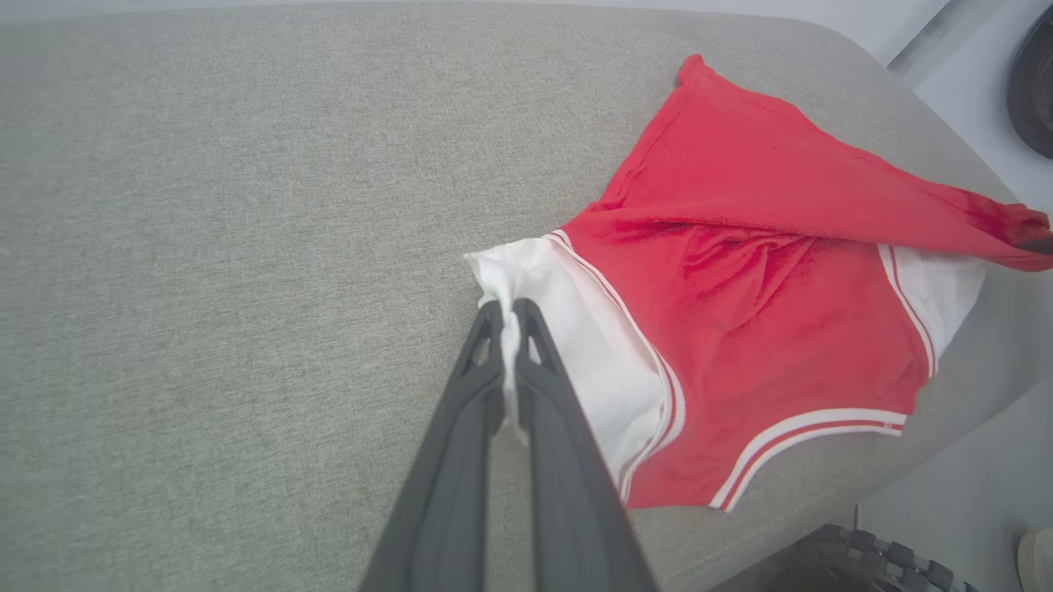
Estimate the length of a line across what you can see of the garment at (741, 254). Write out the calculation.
True size ≈ 25.7 cm
Edges: (639, 140), (900, 431)
Size in pixels = sqrt((900 - 639)^2 + (431 - 140)^2) = 391 px
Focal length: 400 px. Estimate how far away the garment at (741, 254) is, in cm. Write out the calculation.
Depth = focal length * true size / size in pixels = 400 * 25.7 / 391 = 26.3 cm
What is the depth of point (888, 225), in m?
0.265
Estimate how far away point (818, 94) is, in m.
0.413
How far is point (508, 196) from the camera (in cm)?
26.1
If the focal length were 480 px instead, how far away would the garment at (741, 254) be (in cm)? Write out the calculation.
Depth = focal length * true size / size in pixels = 480 * 25.7 / 391 = 31.5 cm
